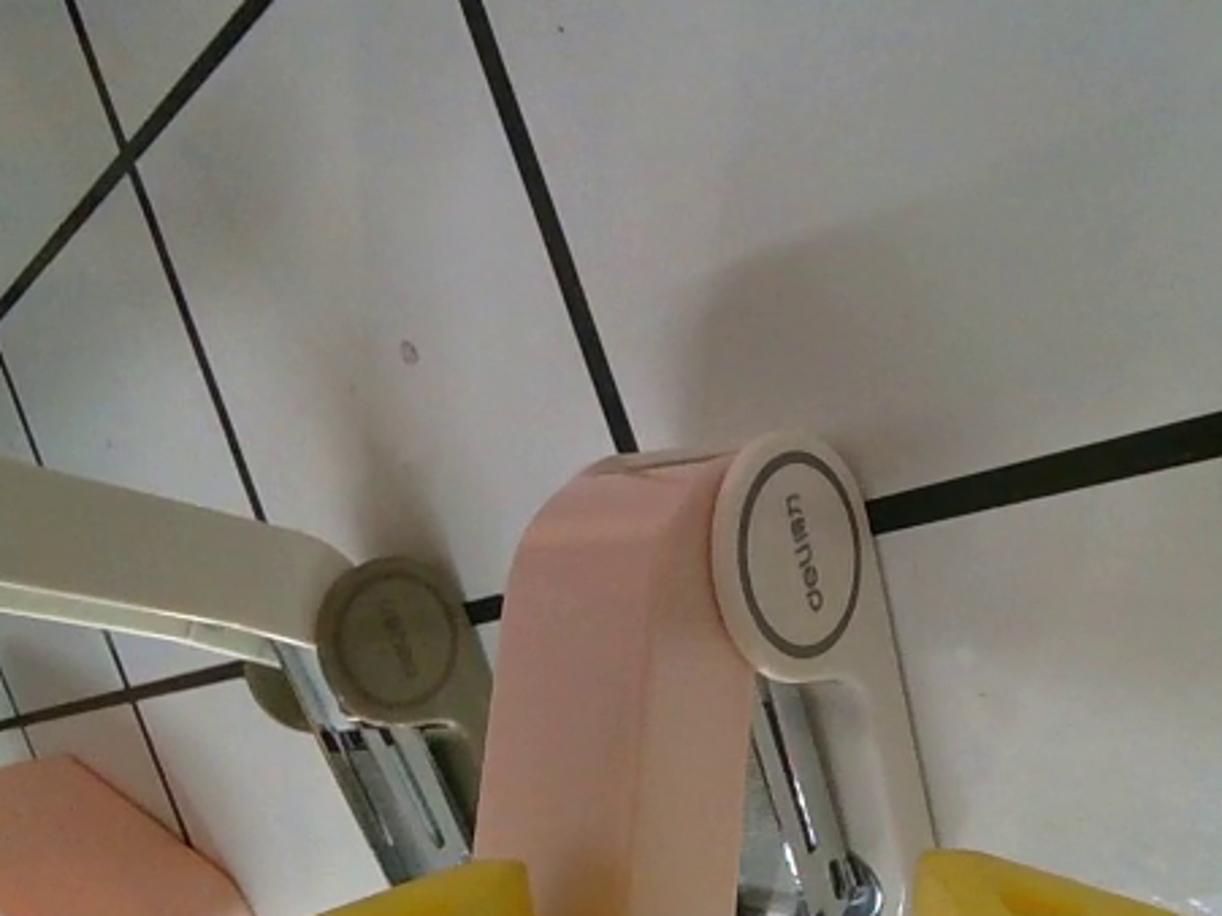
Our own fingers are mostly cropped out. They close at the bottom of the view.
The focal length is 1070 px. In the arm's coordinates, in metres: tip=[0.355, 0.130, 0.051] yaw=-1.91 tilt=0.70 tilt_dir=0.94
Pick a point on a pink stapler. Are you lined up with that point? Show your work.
Pink stapler: pixel (616, 752)
Spot straight below the gripper: (749, 889)
Error right in the image ≈ -0.010 m
Error up in the image ≈ 0.013 m
Image right, in the arm's axes = (cos(yaw), sin(yaw)) = (cos(-1.91), sin(-1.91)) = (-0.333, -0.943)
Image up, in the arm's axes = (-sin(yaw), cos(yaw)) = (0.943, -0.333)
Move = error right · image right + error up · image up = -0.010 · (-0.333, -0.943) + 0.013 · (0.943, -0.333) = (0.016, 0.005) m
New position = tip + move = (0.355, 0.130) + (0.016, 0.005) = (0.371, 0.135) m
Distance to move = √(0.016² + 0.005²) = 0.017 m
Lined up (within 0.02 m)? 0.017 < 0.02, so yes
